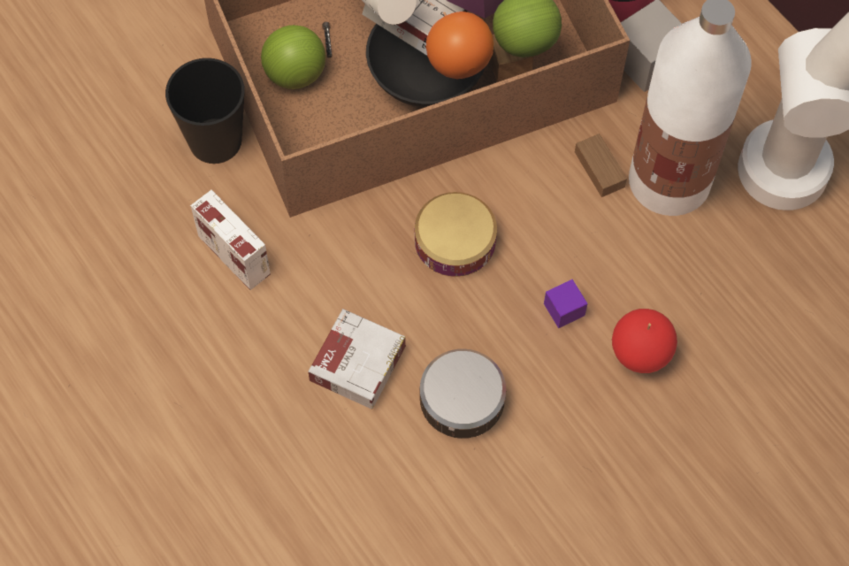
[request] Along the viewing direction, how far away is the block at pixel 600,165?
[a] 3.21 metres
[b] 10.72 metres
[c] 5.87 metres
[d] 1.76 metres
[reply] d
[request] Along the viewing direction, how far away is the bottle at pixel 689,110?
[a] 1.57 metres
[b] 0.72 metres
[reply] a
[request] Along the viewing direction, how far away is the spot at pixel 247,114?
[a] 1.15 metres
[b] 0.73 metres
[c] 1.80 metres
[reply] c
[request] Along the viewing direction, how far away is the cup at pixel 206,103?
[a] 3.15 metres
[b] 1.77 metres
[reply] b
